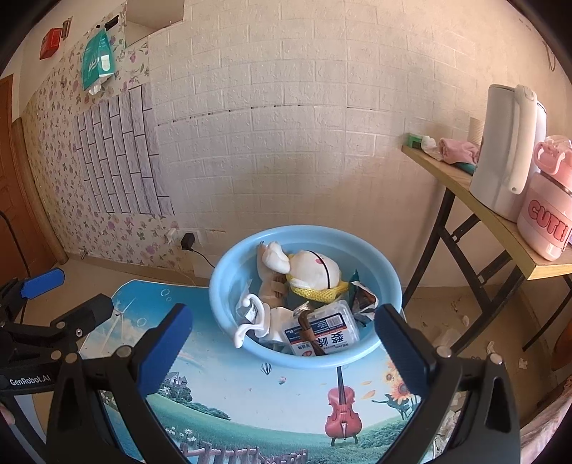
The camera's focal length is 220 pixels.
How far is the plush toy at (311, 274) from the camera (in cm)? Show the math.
Physical size: about 12.7 cm
Opposite edges: (262, 255), (347, 289)
Size in the image = sqrt((347 - 262)^2 + (289 - 255)^2) = 92 px
Distance from the camera = focal length * physical size / size in the image = 220 * 12.7 / 92 = 30.4 cm
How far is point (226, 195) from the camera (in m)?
0.796
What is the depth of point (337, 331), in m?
0.211
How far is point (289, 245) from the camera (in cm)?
38.6
